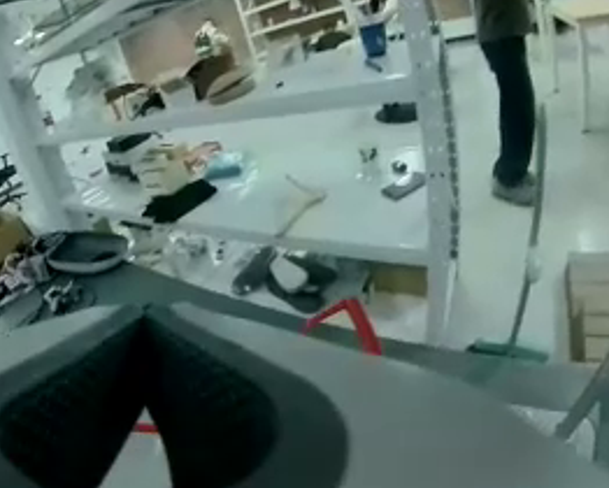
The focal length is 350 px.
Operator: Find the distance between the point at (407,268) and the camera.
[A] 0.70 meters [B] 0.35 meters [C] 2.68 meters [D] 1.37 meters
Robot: D
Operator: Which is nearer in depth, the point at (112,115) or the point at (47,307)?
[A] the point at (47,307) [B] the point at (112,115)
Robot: B
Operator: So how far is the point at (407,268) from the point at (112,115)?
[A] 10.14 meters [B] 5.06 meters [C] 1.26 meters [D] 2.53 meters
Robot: C
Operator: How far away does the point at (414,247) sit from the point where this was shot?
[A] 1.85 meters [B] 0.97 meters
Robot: B
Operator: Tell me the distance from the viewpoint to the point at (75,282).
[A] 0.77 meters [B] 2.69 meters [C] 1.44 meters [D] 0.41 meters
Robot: C
